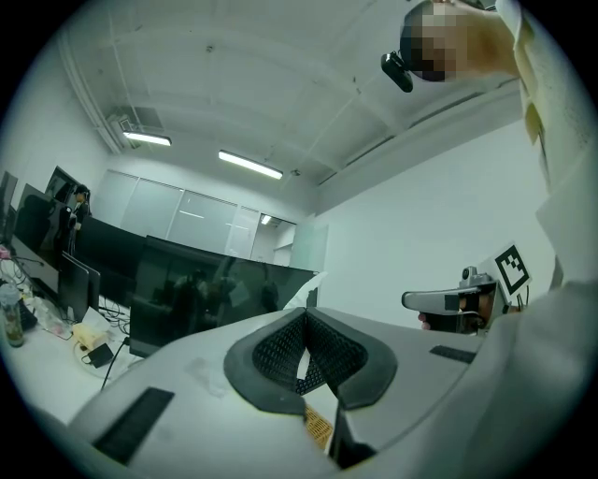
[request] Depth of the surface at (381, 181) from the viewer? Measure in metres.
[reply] 1.85 m.
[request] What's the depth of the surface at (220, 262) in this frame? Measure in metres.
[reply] 0.39 m.
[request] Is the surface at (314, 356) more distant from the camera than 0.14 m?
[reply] No.
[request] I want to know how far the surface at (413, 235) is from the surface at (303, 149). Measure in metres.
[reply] 2.33 m.
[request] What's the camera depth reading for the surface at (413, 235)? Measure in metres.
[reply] 1.22 m.
